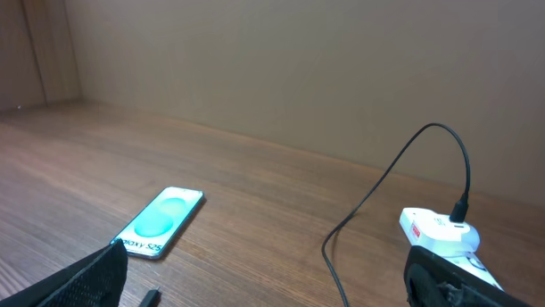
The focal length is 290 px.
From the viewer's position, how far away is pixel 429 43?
1.629 feet

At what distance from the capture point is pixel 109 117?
784mm

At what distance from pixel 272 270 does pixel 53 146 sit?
0.549 meters

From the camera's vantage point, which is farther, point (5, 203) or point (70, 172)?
point (70, 172)

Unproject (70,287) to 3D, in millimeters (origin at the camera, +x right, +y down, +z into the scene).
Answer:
(-48, 32, 67)

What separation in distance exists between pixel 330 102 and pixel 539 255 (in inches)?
15.84

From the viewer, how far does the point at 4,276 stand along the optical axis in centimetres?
30.1

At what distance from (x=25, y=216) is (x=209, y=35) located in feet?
1.647

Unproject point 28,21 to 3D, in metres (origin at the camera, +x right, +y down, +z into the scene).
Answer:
(-0.684, -0.370, 0.791)

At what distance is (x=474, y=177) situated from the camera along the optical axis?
540 millimetres

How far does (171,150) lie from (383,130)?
0.442 m

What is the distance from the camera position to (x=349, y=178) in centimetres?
55.9

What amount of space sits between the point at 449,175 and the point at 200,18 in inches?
24.85

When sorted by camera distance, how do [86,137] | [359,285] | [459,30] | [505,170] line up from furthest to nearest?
[86,137] > [505,170] > [459,30] > [359,285]

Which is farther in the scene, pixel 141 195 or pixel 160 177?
pixel 160 177

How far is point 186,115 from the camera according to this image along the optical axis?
0.792 m

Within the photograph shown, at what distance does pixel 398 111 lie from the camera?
55.7 cm

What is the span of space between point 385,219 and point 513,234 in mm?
185

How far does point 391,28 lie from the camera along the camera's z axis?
20.17 inches

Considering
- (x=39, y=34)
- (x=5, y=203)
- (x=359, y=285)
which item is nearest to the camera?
(x=359, y=285)

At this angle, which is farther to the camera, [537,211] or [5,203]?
[537,211]

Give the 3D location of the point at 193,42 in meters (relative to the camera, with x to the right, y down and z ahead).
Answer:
(-0.194, -0.272, 0.702)

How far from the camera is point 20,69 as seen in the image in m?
0.789
